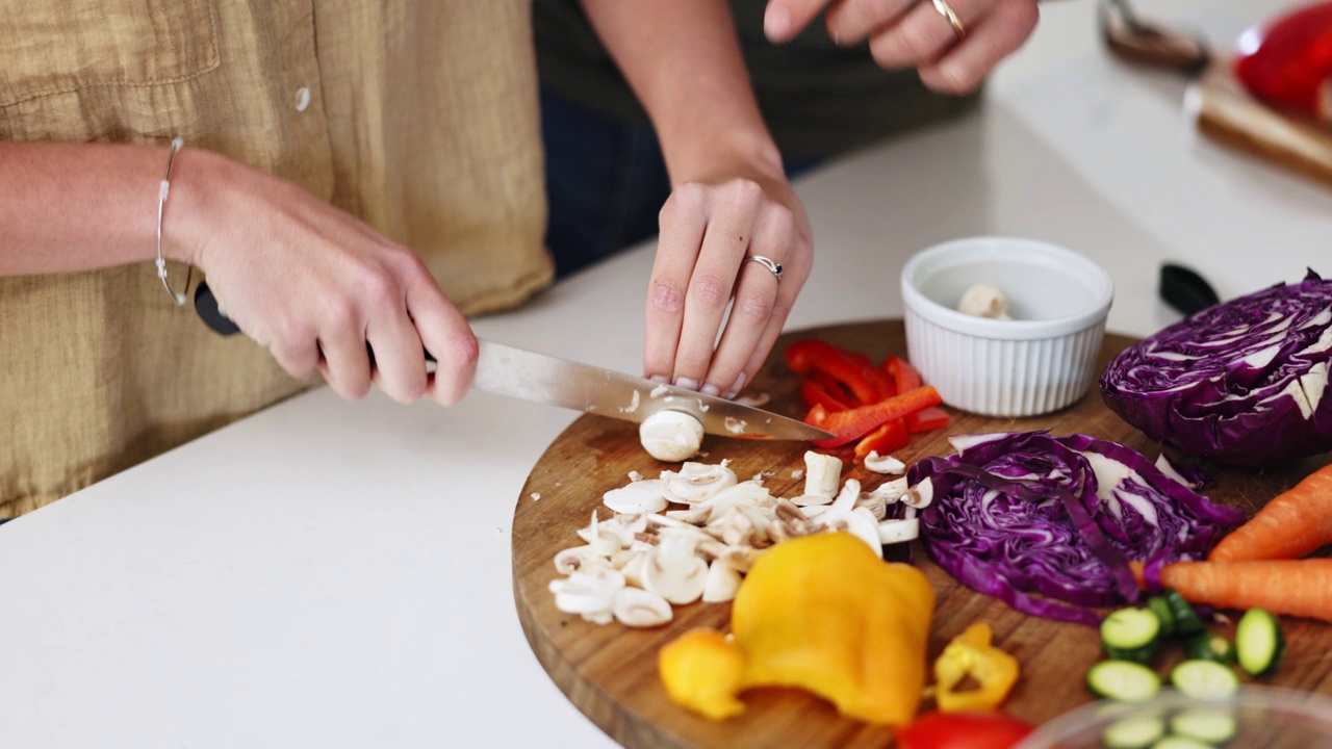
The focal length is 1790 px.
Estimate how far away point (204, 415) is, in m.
0.869
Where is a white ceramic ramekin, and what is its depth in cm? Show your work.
Location: (1006, 346)
Edges: (907, 309), (1102, 336)
Span in pixels = sqrt((1102 - 907)^2 + (336 - 309)^2) = 197 px
Physical span ≈ 8.9 cm
Distance from the camera = focal length * physical span / span in pixels = 1790 * 8.9 / 197 = 80.9 cm
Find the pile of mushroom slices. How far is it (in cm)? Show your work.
Location: (716, 535)
Edges: (551, 583), (904, 484)
Span in pixels = sqrt((904 - 551)^2 + (583 - 484)^2) = 367 px
Physical span ≈ 14.7 cm
Distance from the camera = focal length * physical span / span in pixels = 1790 * 14.7 / 367 = 71.7 cm
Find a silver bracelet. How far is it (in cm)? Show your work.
Location: (160, 211)
Edges: (172, 138), (177, 304)
Span in pixels = sqrt((177 - 172)^2 + (304 - 138)^2) = 166 px
Physical span ≈ 6.8 cm
Distance from the camera = focal length * physical span / span in pixels = 1790 * 6.8 / 166 = 73.3 cm
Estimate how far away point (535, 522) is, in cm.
74.3
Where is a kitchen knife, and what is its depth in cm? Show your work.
Location: (589, 389)
Edges: (195, 304), (823, 437)
Span in pixels = sqrt((823 - 195)^2 + (437 - 304)^2) = 642 px
Physical span ≈ 28.2 cm
Distance from the camera = focal length * physical span / span in pixels = 1790 * 28.2 / 642 = 78.6 cm
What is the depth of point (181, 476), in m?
0.806
